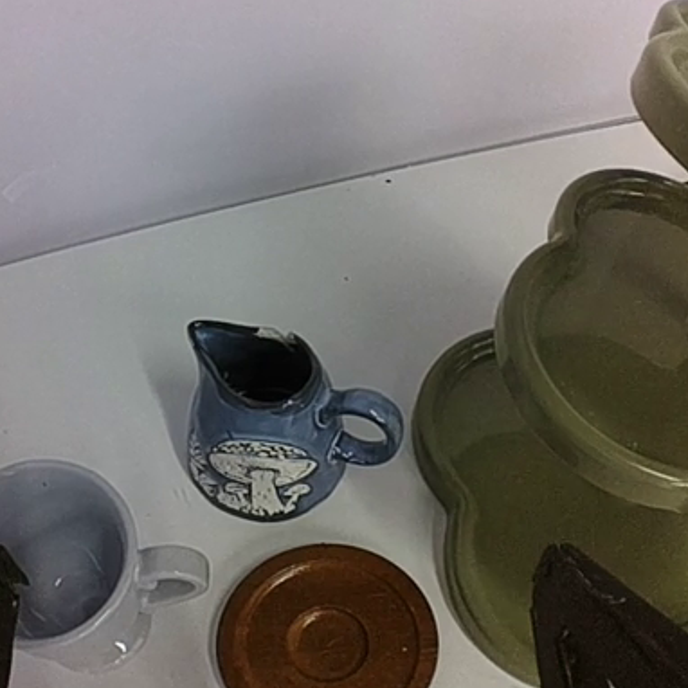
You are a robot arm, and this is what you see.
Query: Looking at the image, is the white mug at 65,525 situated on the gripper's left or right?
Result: left
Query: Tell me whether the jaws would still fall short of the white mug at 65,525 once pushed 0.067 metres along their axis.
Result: yes
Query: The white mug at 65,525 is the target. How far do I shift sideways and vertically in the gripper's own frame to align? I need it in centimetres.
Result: 10.0 centimetres to the left, 13.2 centimetres down
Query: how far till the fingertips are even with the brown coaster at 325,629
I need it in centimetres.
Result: about 10.9 centimetres
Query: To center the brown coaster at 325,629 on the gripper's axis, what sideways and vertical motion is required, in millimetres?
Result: 24 millimetres to the right, 191 millimetres down
